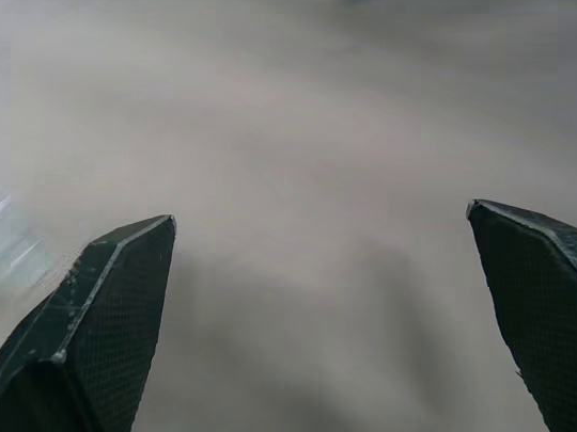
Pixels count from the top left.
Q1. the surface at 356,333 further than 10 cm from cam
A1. Yes

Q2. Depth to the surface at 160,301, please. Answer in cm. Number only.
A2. 9.1

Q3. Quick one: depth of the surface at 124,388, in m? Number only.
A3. 0.070

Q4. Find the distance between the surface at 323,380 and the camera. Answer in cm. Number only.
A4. 12.4

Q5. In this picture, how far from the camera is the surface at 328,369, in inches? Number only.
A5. 5.0

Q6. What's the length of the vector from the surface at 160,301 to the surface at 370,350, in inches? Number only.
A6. 2.7

